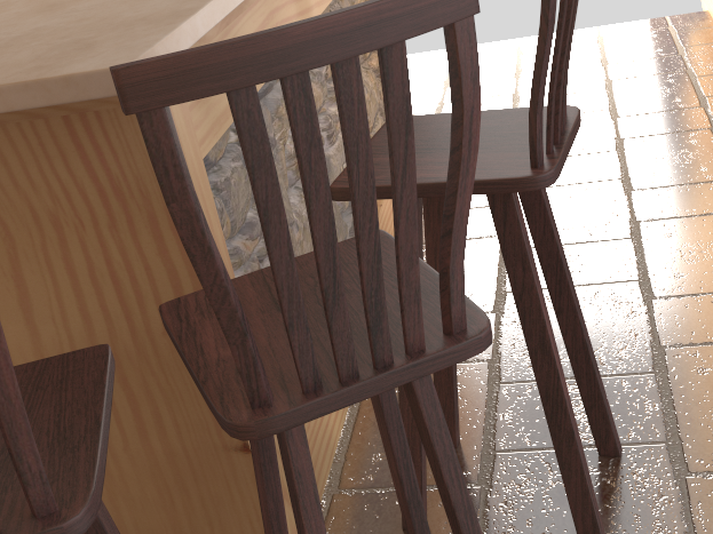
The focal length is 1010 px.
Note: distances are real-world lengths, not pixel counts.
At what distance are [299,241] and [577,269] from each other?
1068 mm

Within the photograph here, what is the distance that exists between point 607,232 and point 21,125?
2.21 m

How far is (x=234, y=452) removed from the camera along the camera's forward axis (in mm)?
2020

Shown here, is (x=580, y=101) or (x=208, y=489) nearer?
(x=208, y=489)

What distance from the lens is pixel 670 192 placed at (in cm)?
364

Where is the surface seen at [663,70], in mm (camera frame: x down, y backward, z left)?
(-950, -4896, -1481)

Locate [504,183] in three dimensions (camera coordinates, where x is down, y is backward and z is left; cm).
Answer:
(-15, -179, -26)

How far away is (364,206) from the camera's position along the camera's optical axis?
1.15m

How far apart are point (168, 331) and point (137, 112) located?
22.1 inches

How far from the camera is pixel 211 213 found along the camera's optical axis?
193 cm

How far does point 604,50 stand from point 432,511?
367 centimetres

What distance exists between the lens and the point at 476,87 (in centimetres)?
115

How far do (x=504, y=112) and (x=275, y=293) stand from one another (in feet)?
2.59

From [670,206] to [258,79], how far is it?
278 cm

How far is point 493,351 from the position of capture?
2.90 metres

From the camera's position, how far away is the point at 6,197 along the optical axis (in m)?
1.83

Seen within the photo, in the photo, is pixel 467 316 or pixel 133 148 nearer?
pixel 467 316

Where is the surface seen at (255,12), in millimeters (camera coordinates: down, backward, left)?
(-584, -2321, 230)

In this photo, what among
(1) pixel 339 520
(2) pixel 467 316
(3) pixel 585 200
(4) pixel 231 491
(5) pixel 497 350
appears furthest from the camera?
(3) pixel 585 200

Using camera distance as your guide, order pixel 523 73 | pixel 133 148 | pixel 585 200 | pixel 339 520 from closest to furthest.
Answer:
1. pixel 133 148
2. pixel 339 520
3. pixel 585 200
4. pixel 523 73

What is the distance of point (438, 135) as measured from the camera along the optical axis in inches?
80.9

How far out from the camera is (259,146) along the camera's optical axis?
1067 millimetres

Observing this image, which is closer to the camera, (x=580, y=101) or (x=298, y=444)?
(x=298, y=444)
